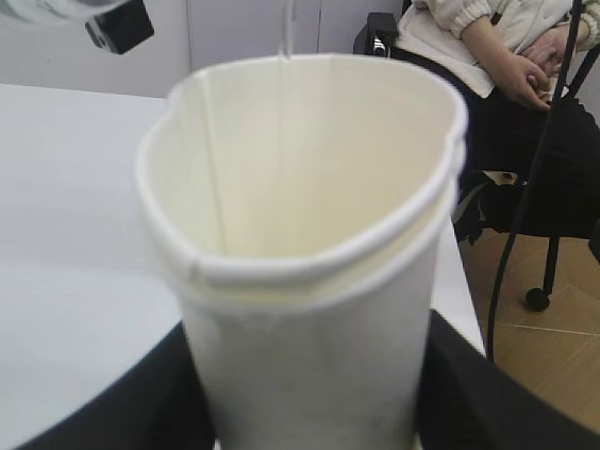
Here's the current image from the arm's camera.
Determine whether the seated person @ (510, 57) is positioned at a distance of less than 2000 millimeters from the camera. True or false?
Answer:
True
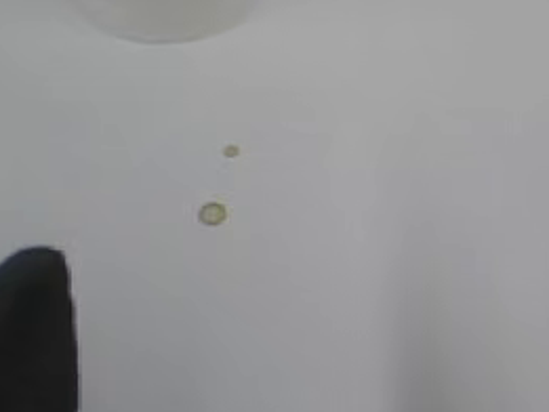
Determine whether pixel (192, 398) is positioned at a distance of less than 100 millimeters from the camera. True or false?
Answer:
False
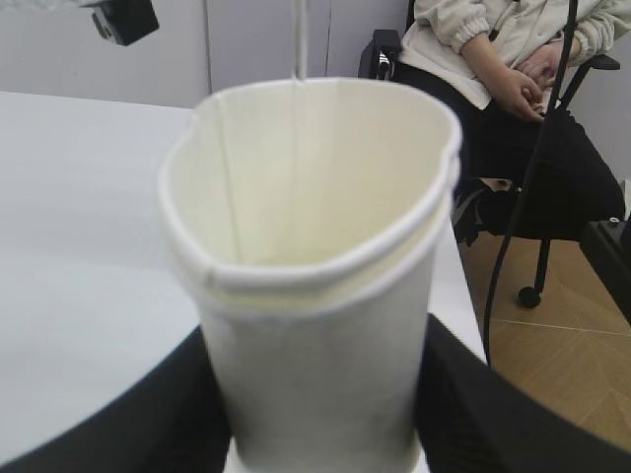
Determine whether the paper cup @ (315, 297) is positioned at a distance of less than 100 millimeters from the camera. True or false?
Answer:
True
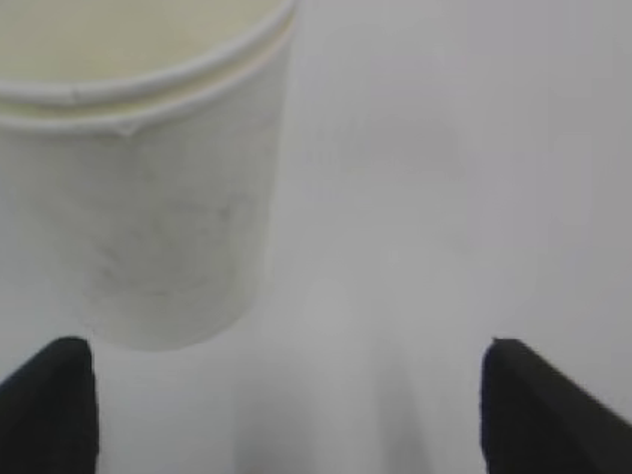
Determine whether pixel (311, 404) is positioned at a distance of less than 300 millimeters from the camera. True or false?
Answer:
True
